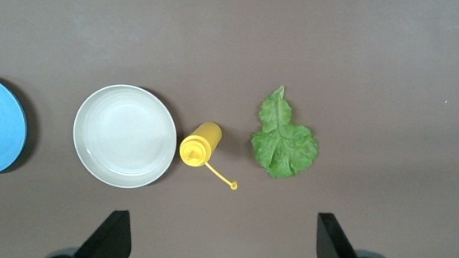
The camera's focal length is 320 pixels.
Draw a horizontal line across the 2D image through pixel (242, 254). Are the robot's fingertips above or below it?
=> In the 2D image, the robot's fingertips are above pixel (242, 254).
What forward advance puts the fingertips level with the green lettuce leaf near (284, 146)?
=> Projected onto the approach axis, the distance from the fingertips to the green lettuce leaf near (284, 146) comes to 42.0 centimeters.
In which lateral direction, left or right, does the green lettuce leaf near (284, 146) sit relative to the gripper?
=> To reach the green lettuce leaf near (284, 146), the hand has to go right.
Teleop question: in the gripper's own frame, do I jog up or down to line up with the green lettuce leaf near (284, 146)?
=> For pointing at the green lettuce leaf near (284, 146), the required vertical shift in the gripper's frame is down.
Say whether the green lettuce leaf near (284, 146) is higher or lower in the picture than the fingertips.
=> In the picture, the green lettuce leaf near (284, 146) appears higher than the fingertips.
